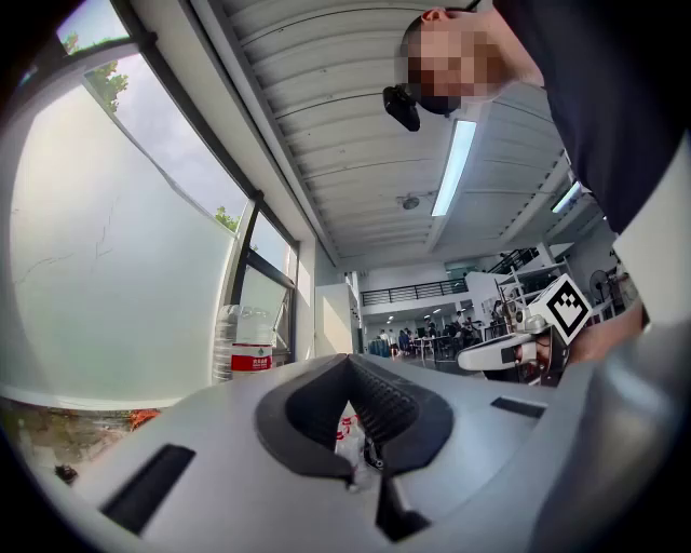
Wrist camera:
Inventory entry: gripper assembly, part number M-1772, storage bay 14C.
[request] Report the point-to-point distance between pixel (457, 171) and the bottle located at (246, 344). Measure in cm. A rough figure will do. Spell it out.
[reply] two hundred two centimetres
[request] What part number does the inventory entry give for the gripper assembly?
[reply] The part number given is M-1772.
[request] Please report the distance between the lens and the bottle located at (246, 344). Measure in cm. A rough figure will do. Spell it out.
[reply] fifty-two centimetres
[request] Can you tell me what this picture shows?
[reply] A fisheye view past a gripper's dark jaws shows a bright, white workspace with a person leaning in at the right, a window and water bottle on the left, and people at tables in the background.
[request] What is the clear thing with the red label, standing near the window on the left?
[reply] A large plastic water bottle
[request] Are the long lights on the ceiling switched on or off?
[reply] The long ceiling lights are switched on.
